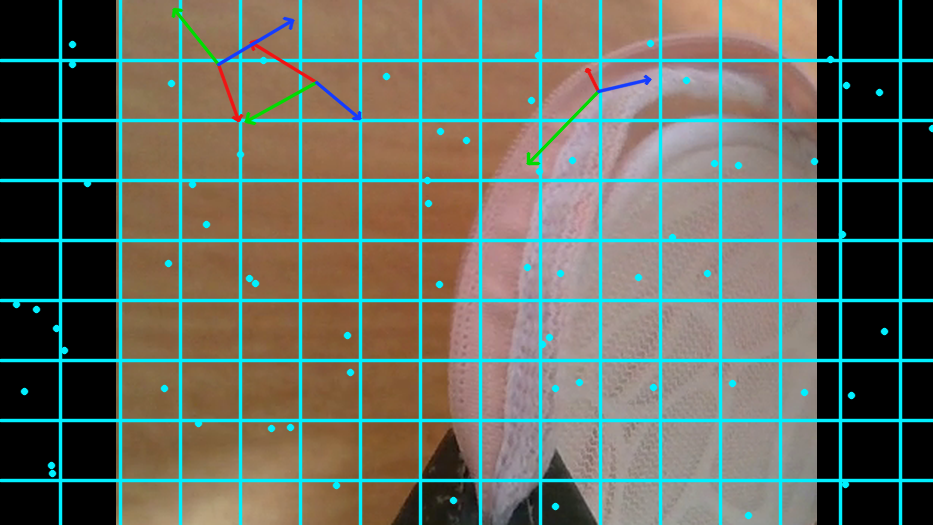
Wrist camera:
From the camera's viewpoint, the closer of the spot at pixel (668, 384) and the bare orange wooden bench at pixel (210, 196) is the bare orange wooden bench at pixel (210, 196).
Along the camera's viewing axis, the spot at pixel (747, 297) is 16.8 cm out.
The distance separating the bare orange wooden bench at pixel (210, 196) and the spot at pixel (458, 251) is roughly 5.2 cm.
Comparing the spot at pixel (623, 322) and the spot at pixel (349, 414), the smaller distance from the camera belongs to the spot at pixel (349, 414).
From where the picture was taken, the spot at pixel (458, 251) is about 13.3 cm away.
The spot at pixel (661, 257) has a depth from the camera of 15.3 cm.
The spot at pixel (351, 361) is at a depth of 12.2 cm.
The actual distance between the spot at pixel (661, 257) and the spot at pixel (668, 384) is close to 3.4 cm.
